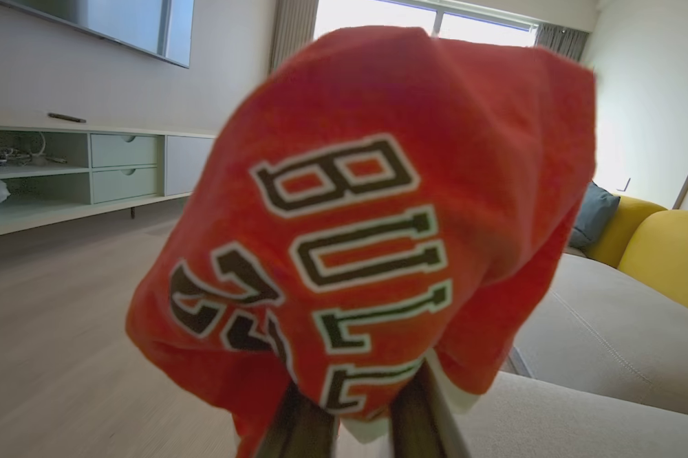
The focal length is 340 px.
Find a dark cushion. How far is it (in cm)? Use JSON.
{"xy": [598, 207], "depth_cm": 156.3}
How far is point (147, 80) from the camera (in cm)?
192.2
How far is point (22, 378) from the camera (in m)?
0.756
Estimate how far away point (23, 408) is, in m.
0.685
